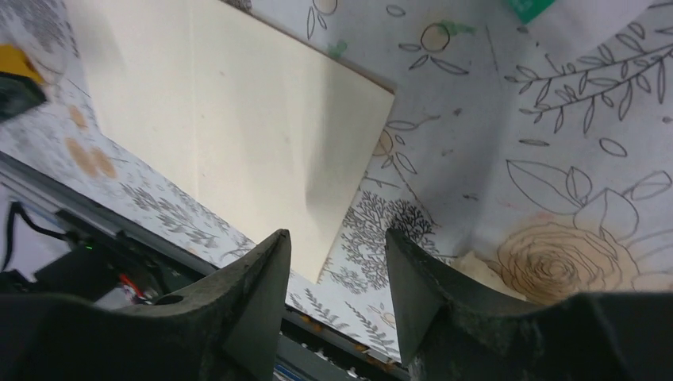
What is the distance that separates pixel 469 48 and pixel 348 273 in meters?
0.12

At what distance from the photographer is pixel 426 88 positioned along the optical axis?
11.0cm

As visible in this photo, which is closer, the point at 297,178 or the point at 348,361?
the point at 297,178

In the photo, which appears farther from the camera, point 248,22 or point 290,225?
point 290,225

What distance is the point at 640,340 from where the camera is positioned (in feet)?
0.10

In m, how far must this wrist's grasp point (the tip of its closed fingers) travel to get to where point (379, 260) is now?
0.03

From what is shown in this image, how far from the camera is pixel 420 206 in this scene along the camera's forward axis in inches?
5.33

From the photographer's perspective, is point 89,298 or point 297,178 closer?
point 297,178

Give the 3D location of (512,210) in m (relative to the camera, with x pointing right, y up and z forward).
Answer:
(0.059, -0.006, 0.116)

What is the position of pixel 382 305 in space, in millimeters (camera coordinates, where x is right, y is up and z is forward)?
(23, -59, 181)

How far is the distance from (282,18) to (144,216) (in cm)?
23.7

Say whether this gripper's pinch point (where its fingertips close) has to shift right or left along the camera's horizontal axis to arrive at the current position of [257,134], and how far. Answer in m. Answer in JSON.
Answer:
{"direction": "left", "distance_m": 0.038}

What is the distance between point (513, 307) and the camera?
0.212 feet

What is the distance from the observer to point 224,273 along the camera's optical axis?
9.5 cm

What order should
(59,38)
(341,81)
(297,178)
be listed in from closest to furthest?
1. (341,81)
2. (297,178)
3. (59,38)

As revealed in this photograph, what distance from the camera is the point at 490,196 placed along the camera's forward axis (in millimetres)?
117

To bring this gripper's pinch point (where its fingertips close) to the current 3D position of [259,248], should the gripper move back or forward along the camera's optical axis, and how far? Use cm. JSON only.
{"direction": "back", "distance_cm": 3.1}

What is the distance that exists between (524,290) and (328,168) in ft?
0.30

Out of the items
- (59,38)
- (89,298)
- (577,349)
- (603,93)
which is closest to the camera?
(577,349)

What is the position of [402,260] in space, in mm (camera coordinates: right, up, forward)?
(20, -21, 110)

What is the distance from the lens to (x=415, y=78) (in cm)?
11.0

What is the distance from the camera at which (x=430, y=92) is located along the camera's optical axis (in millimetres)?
110

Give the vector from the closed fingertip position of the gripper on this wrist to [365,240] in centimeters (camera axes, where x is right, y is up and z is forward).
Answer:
(1.3, -0.3, 1.3)

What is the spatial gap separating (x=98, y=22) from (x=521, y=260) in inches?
9.28

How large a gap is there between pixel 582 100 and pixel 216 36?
135mm

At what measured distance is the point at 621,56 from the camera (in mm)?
81
